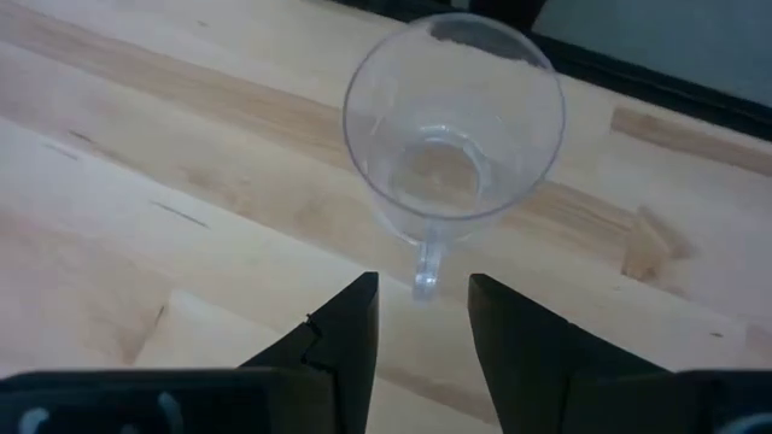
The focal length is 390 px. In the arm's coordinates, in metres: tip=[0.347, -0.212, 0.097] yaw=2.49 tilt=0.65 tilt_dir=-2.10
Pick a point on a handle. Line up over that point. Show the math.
Handle: pixel (425, 271)
Spot straight below the gripper: (427, 311)
Gap right in the image ≈ -0.001 m
Gap up in the image ≈ 0.019 m
Image right, in the arm's axes = (cos(yaw), sin(yaw)) = (cos(2.49), sin(2.49)) = (-0.795, 0.606)
Image up, in the arm's axes = (-sin(yaw), cos(yaw)) = (-0.606, -0.795)
Move = gap right × image right + gap up × image up = -0.001 × (-0.795, 0.606) + 0.019 × (-0.606, -0.795) = (-0.011, -0.016) m
Target = tip + move = (0.347, -0.212) + (-0.011, -0.016) = (0.336, -0.228) m
Length of the move = √((-0.011)² + (-0.016)²) = 0.019 m
Already lined up (within 0.02 m)? 0.019 < 0.02, so yes
